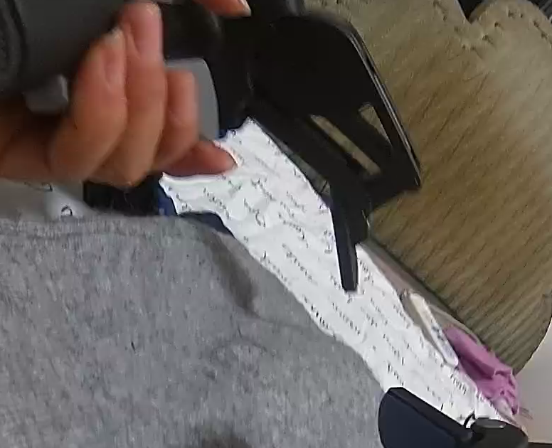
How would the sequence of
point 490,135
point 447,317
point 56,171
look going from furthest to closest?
point 447,317 > point 490,135 > point 56,171

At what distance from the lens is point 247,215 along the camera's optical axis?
46.0cm

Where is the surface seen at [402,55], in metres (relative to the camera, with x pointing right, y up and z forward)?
(0.285, 0.376, 1.118)

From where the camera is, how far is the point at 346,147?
22.6 cm

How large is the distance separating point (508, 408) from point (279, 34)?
3.299ft

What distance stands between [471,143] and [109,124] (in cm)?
132.3

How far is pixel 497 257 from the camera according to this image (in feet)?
5.26

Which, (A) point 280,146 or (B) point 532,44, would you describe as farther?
(B) point 532,44

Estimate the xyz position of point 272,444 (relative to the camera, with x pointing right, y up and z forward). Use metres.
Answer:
(0.000, -0.078, 0.177)

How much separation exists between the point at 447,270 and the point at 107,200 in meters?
1.47

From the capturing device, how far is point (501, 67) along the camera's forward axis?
47.86 inches

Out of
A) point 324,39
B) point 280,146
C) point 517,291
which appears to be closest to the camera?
point 324,39

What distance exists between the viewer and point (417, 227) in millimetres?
1411

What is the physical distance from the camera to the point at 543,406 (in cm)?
195.8

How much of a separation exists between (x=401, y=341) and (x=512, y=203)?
3.601 feet

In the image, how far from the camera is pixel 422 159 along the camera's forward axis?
4.227 ft

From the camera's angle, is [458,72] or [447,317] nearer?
[458,72]

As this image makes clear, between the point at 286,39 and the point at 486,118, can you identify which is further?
the point at 486,118

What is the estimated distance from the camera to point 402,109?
1193 mm

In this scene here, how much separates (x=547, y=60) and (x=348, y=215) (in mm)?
1328

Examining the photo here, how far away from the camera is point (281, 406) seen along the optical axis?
7.61 inches

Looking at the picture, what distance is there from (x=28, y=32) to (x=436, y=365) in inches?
24.69

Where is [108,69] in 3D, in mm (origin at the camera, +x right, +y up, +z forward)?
(-37, 36, 112)
